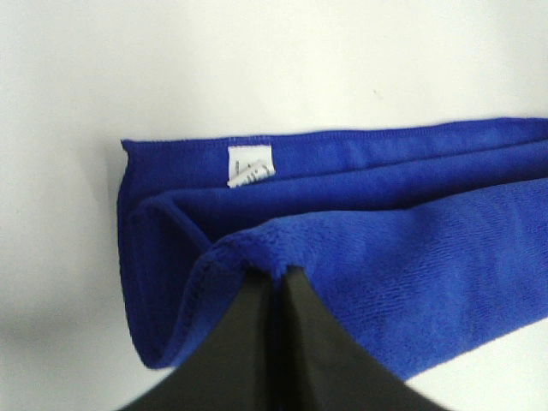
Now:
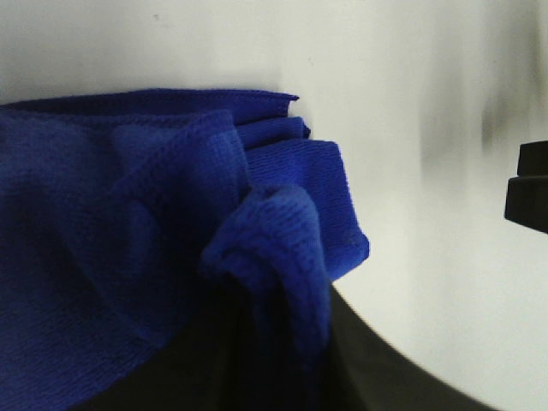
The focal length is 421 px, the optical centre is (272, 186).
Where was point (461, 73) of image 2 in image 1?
out of view
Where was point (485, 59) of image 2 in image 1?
out of view
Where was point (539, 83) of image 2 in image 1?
out of view
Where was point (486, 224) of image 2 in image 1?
out of view
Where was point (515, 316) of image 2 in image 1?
out of view
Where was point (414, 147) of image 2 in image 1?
out of view
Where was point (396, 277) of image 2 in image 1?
out of view
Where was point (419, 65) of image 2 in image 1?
out of view
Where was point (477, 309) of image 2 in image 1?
out of view
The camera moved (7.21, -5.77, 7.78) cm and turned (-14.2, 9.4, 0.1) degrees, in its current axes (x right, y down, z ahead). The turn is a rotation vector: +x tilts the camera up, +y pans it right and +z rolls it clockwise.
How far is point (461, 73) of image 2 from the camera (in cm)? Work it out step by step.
Match in image 1: out of view, so can't triangulate
Depth ≈ 29.3 cm
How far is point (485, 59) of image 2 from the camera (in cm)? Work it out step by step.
Match in image 1: out of view, so can't triangulate
Depth ≈ 30.6 cm
